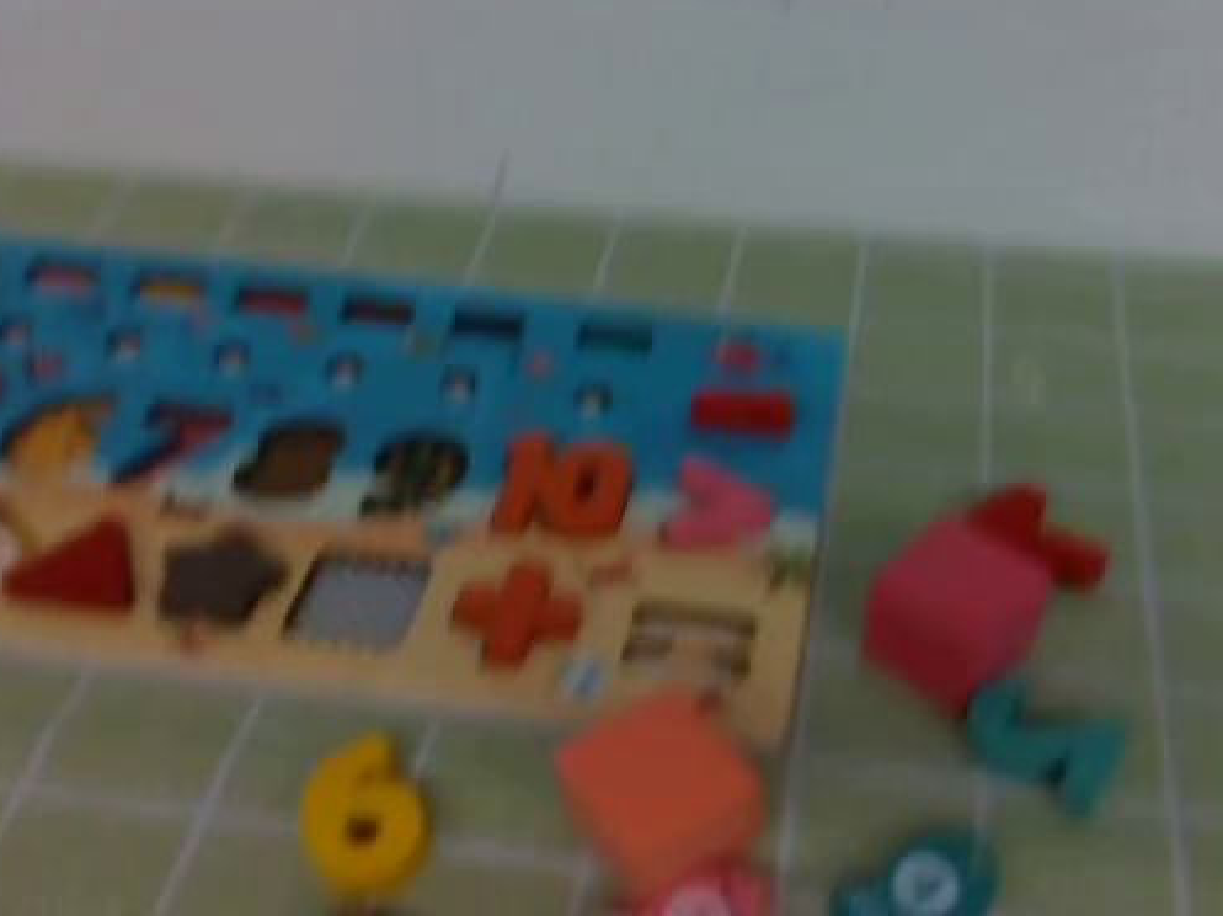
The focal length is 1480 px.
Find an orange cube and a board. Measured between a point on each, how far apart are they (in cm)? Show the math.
Orange cube: at (663, 791), depth ≈ 35.0 cm
Board: at (417, 449), depth ≈ 48.5 cm
Difference in the image plane ≈ 11.3 cm
Depth difference = 48.5 − 35.0 = 13.5 cm
Straight-line distance = √(difference in the image plane² + depth difference²) = √(11.3² + 13.5²) = 17.6 cm
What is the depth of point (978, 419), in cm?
51.4
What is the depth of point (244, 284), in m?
0.550
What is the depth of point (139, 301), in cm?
53.6
